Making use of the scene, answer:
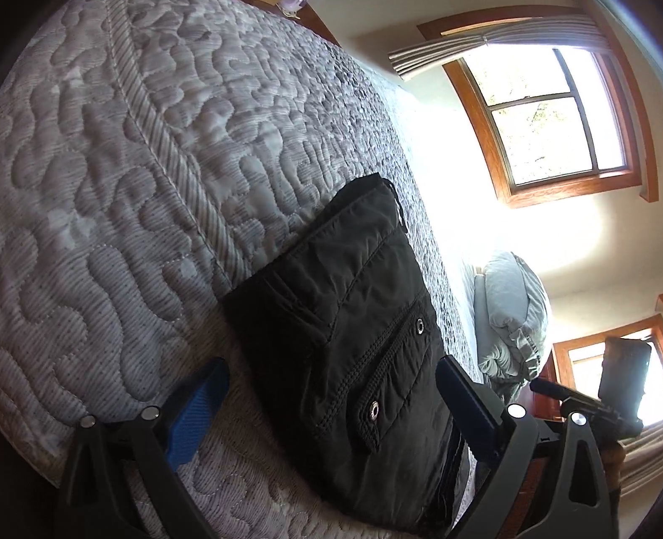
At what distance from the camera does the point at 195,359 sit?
0.096 meters

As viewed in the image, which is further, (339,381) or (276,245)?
(276,245)

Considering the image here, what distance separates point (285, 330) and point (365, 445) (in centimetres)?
8.5

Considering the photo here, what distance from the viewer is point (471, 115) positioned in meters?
1.490

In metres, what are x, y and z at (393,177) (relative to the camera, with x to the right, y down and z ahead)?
(0.107, -0.162, 0.422)

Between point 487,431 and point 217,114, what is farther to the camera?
point 217,114

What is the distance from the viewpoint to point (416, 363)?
0.174 meters

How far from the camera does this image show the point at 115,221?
76 mm

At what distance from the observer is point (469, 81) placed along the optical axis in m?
1.350

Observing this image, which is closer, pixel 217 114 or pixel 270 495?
pixel 270 495

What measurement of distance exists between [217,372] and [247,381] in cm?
2.6

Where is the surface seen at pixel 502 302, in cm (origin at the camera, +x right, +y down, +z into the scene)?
(86.4, 15.5, 108.6)

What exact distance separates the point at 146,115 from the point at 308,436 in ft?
0.575

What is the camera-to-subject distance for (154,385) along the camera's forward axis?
76 millimetres

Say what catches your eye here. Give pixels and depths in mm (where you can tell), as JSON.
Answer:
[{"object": "quilted bedspread", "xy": [122, 186], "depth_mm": 79}, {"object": "wood-framed window", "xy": [556, 119]}, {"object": "grey pillow", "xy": [515, 308], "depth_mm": 1040}]

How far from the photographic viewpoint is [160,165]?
0.314 feet

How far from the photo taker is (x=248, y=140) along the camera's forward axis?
13.6cm

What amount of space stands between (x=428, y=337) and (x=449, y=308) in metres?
0.517
